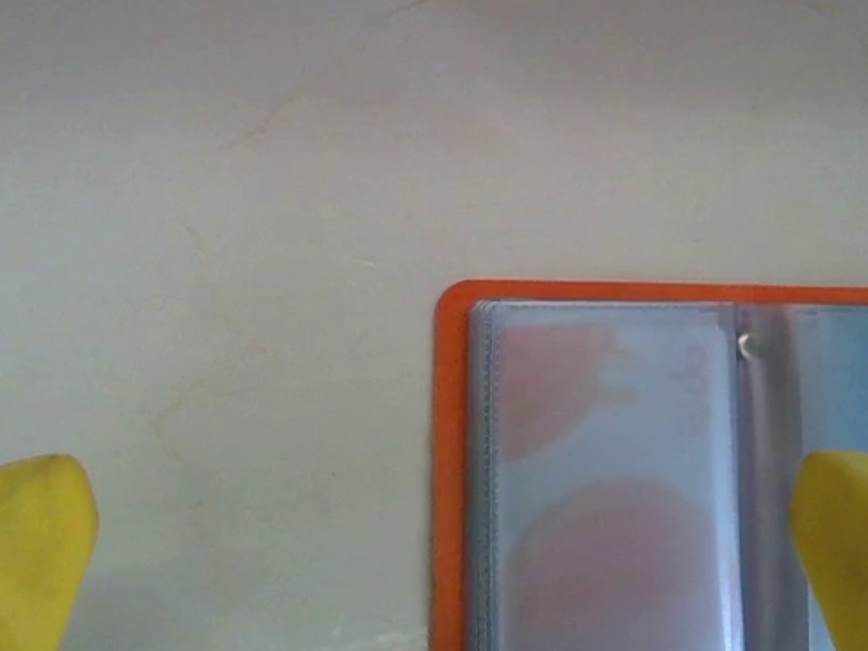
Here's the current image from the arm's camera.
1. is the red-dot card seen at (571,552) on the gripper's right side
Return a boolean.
true
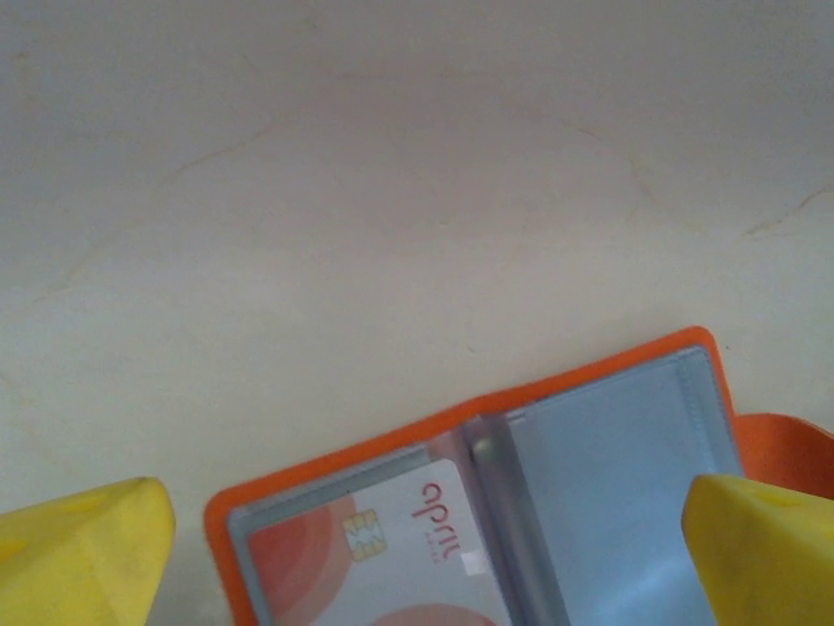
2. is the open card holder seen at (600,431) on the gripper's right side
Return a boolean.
true
